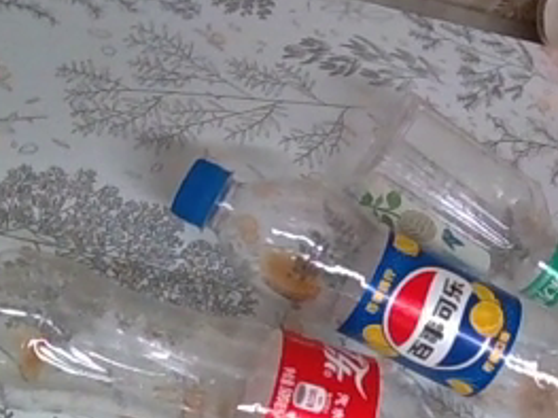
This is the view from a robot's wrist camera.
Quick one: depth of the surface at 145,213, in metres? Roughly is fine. About 0.42 metres.
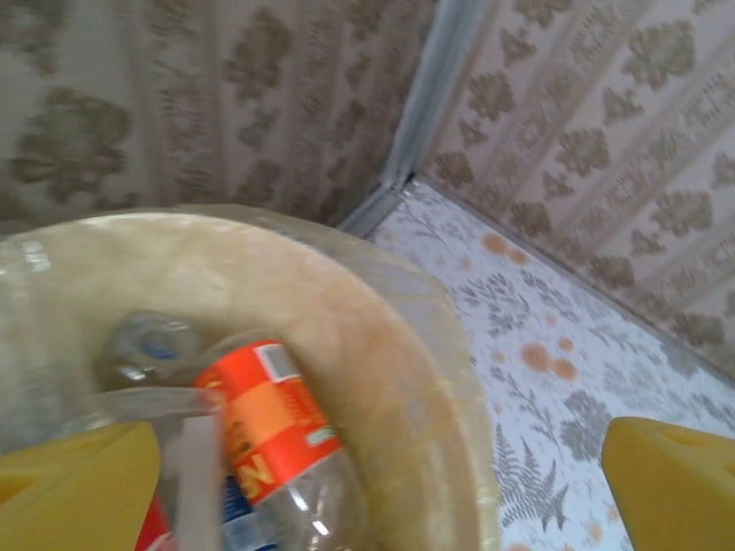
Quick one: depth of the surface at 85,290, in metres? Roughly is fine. About 0.23 metres.
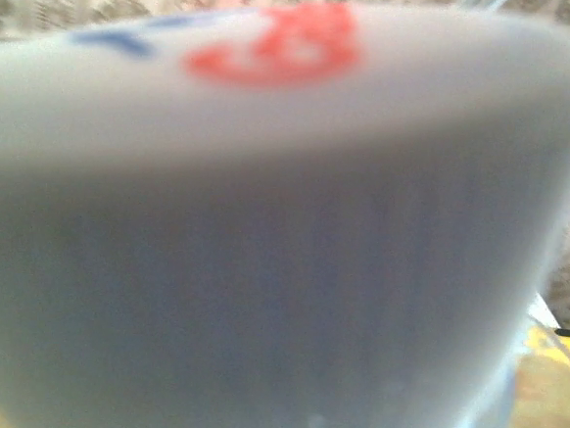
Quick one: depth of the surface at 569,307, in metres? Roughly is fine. About 0.63 metres.
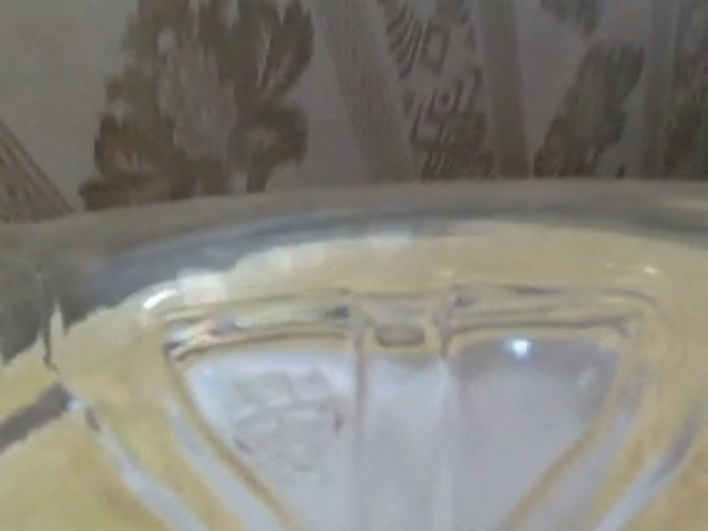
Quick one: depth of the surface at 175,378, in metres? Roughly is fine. About 0.15 metres.
